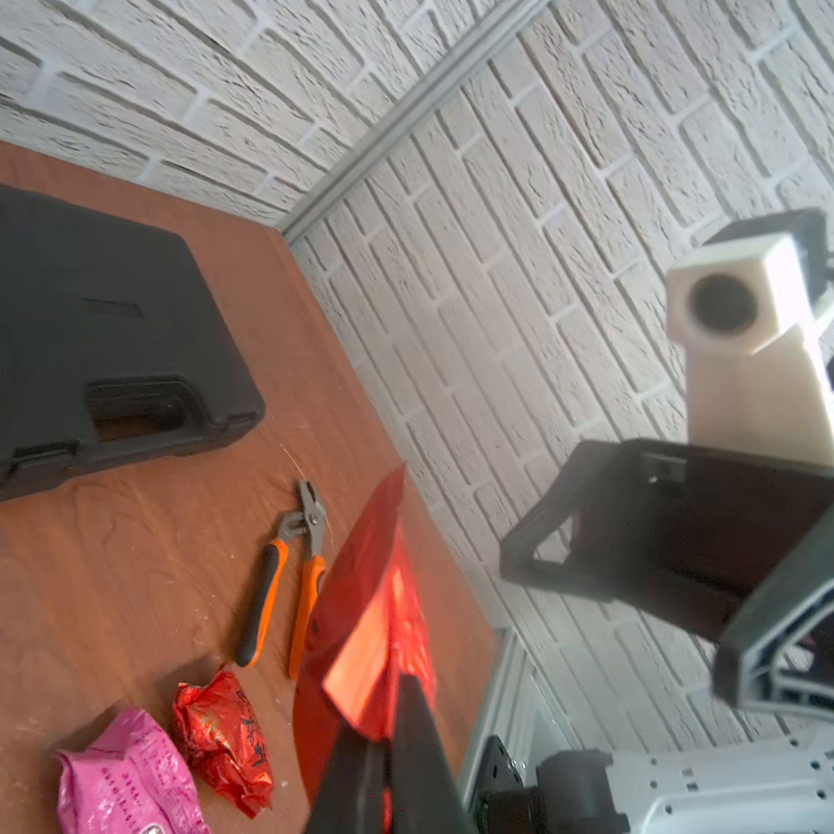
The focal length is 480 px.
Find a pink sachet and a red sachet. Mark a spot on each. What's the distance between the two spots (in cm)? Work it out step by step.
Pink sachet: at (126, 788), depth ≈ 24.2 cm
Red sachet: at (221, 737), depth ≈ 28.6 cm
Gap in the image plane ≈ 3.3 cm
Depth gap = 28.6 - 24.2 = 4.4 cm
Total distance = √(gap in the image plane² + depth gap²) = √(3.3² + 4.4²) = 5.5 cm
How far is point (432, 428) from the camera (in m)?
0.76
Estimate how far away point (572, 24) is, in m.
0.62
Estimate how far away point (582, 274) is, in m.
0.65
